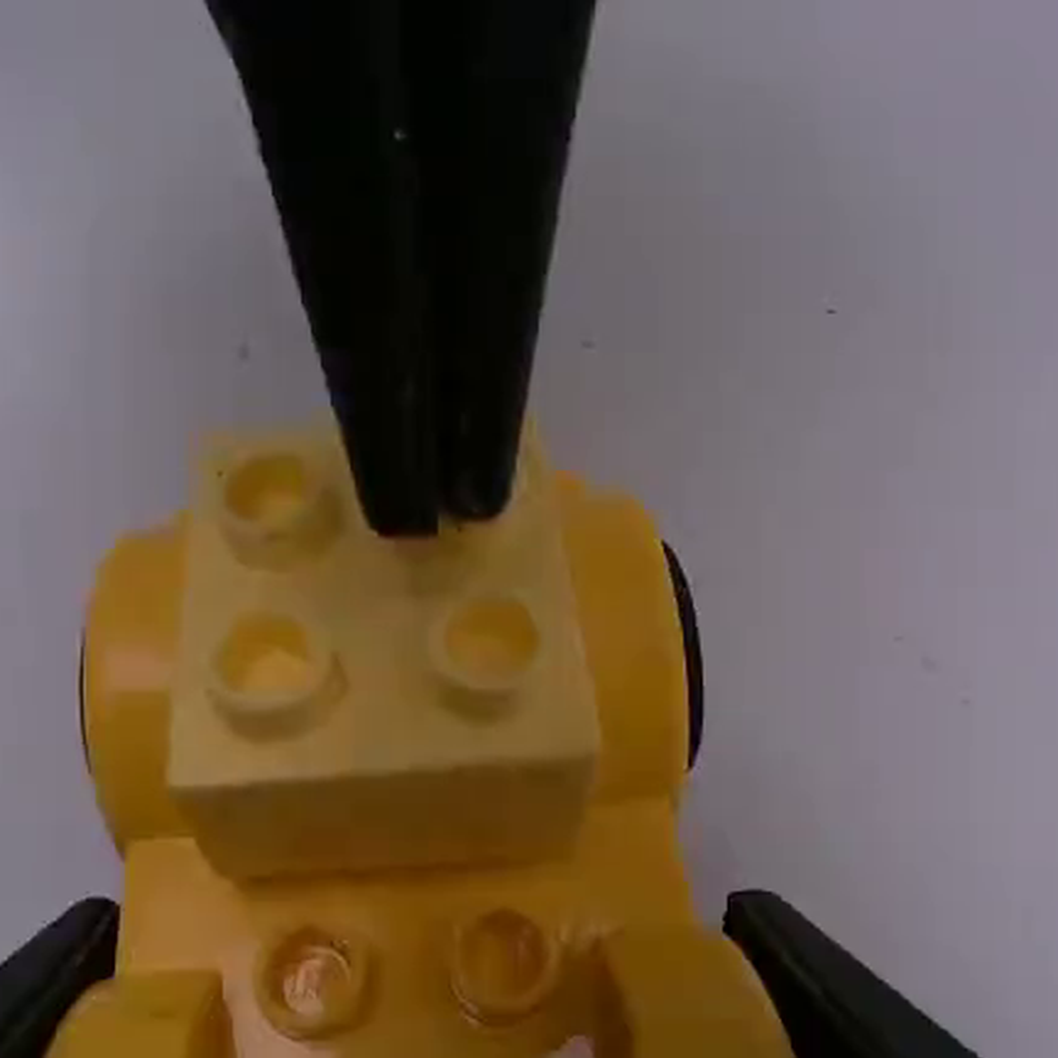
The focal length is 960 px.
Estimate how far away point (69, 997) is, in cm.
7.5
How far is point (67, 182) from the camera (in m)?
0.184
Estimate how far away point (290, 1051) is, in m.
0.078
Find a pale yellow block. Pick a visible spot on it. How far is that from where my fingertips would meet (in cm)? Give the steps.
Where the fingertips would meet: pixel (438, 951), depth ≈ 9.5 cm
Pale yellow block: pixel (383, 699), depth ≈ 7.4 cm
Forward = object depth - fingertip depth = 7.4 - 9.5 = -2.1 cm
Right of the fingertips ≈ -0.4 cm
Down from the fingertips ≈ -2.7 cm
Straight-line distance = √(forward² + right² + down²) = √((-2.1)² + (-0.4)² + (-2.7)²) = 3.4 cm
